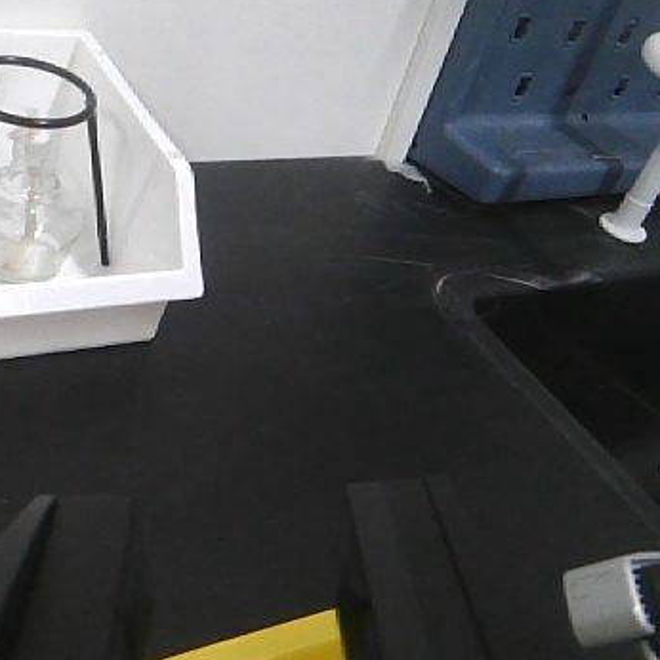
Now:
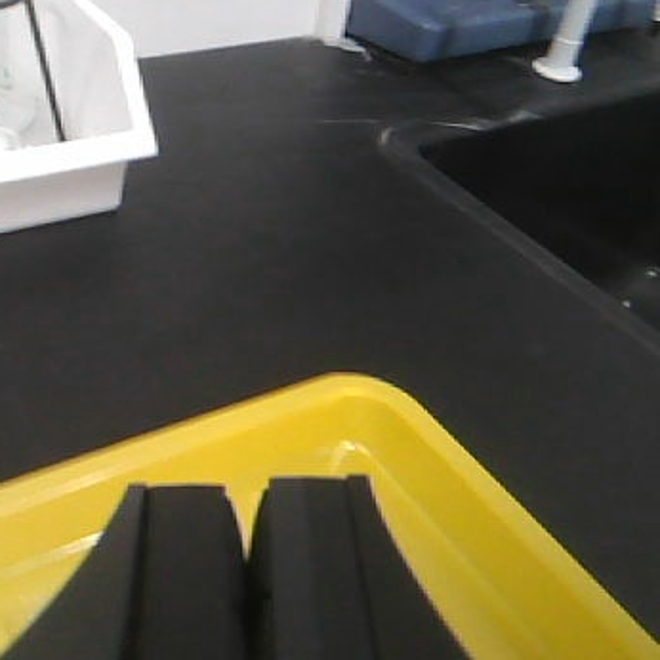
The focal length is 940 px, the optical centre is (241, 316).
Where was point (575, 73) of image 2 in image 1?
[641, 235]
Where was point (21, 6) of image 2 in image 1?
[83, 125]
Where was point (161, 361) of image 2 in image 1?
[176, 538]
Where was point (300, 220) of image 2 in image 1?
[342, 376]
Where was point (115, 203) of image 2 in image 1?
[150, 334]
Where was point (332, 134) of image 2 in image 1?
[385, 275]
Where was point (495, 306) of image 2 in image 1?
[541, 509]
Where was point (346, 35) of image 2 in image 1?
[409, 161]
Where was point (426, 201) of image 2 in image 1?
[476, 368]
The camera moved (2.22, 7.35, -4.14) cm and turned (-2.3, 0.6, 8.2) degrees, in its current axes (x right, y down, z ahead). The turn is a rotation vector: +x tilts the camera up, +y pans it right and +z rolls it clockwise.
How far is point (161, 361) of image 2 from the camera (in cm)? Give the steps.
In image 1: (176, 538)
Lens distortion: small
Without the rotation = (176, 538) rotated by (2.3, -0.6, -8.2) degrees = (196, 506)
Parallax in y = 506 − 361 = 145 px
Pixels from centre = 506 − 316 = 190 px
Depth = (focal length × move down − pixels from centre × move ahead) / parallax = (940 × 7.35 − 190 × (-4.14)) / 145 = (6909 − (-786.6)) / 145 = 7695.6 / 145 = 53.1 cm
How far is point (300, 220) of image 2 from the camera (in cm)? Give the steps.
In image 1: (342, 376)
Lens distortion: small
Without the rotation = (342, 376) rotated by (2.3, -0.6, -8.2) degrees = (337, 324)
Parallax in y = 324 − 220 = 104 px
Pixels from centre = 324 − 316 = 8 px
Depth = (focal length × move down − pixels from centre × move ahead) / parallax = (940 × 7.35 − 8 × (-4.14)) / 104 = (6909 − (-33.12)) / 104 = 6942.12 / 104 = 66.8 cm
